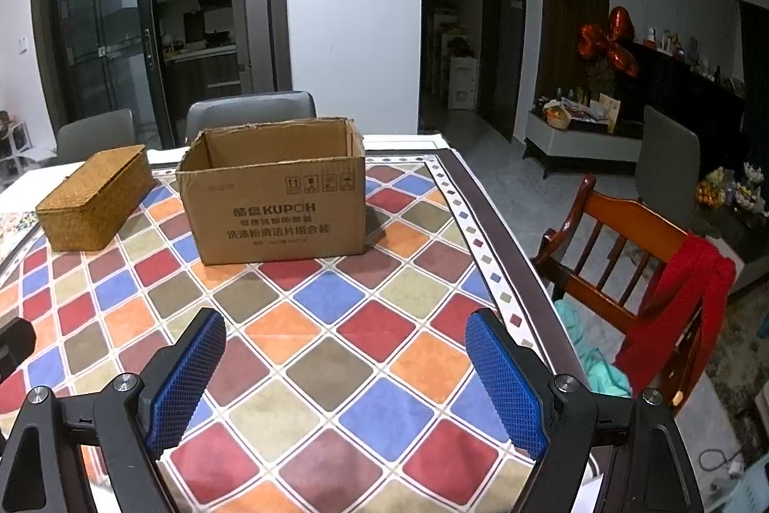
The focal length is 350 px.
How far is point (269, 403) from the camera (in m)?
0.290
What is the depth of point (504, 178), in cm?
217.0
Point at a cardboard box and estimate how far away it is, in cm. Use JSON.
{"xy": [264, 190], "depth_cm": 39.8}
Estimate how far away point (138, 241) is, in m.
0.511
